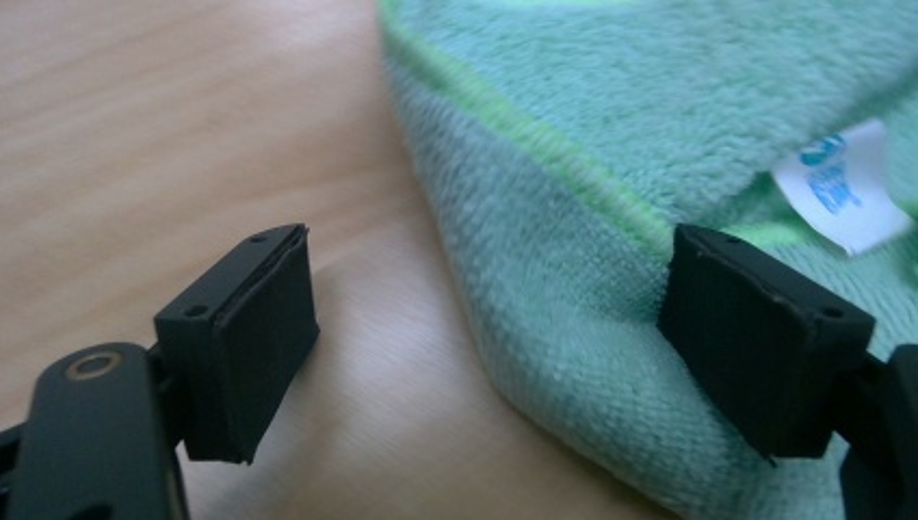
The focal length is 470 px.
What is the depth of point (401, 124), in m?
0.117
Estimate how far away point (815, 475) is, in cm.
7.9
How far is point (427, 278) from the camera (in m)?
0.108
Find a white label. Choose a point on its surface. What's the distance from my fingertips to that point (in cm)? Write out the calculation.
Where the fingertips would meet: at (501, 268), depth ≈ 11.2 cm
White label: at (843, 187), depth ≈ 10.1 cm
Ahead = object depth − fingertip depth = 10.1 − 11.2 = -1.1 cm
Right of the fingertips ≈ 7.3 cm
Down from the fingertips ≈ -1.8 cm
Distance = √(ahead² + right² + down²) = √((-1.1)² + 7.3² + (-1.8)²) = 7.6 cm
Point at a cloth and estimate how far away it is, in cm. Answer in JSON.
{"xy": [564, 271], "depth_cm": 9.2}
